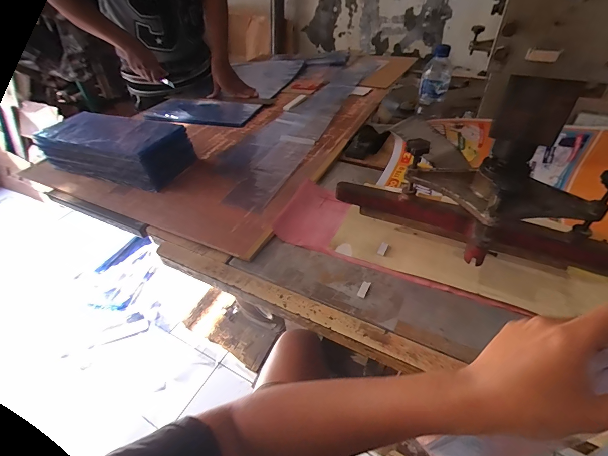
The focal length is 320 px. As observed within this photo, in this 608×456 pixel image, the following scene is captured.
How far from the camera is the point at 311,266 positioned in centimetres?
56.9

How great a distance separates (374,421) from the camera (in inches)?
11.46

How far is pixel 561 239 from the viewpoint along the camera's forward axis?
18.10 inches

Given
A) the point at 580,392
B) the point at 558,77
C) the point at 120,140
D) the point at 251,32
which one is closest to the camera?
the point at 580,392

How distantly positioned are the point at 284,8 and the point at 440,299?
1953 millimetres

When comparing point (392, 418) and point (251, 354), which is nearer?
point (392, 418)

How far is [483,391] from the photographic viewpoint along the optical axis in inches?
10.08

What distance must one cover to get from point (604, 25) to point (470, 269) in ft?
1.150

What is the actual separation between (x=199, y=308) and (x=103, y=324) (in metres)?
0.532

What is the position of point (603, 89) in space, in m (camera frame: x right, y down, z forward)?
(0.488, -0.225, 0.521)

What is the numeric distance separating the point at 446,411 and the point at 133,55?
1.330 m

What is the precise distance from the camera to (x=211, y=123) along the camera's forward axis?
104.2cm

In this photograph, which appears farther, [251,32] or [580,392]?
[251,32]

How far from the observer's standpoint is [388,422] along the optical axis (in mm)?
287

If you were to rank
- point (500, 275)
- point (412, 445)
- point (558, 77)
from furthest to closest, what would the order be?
point (412, 445) > point (500, 275) > point (558, 77)

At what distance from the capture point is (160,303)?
1.638m

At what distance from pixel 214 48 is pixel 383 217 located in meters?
1.002

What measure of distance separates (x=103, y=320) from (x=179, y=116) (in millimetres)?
1207

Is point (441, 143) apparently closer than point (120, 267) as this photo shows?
Yes

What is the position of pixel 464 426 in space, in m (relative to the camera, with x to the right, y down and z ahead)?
(0.129, 0.159, 0.257)

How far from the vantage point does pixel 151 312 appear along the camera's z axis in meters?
1.636

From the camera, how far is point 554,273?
1.711ft

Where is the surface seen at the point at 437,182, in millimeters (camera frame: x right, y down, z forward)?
(205, -69, 490)
